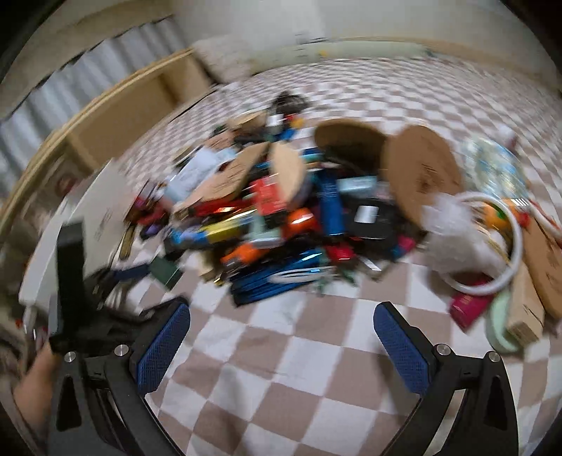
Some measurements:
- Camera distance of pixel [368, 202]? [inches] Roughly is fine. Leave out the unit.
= 7
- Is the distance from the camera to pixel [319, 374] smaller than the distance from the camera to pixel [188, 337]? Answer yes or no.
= yes
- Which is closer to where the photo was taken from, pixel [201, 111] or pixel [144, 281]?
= pixel [144, 281]
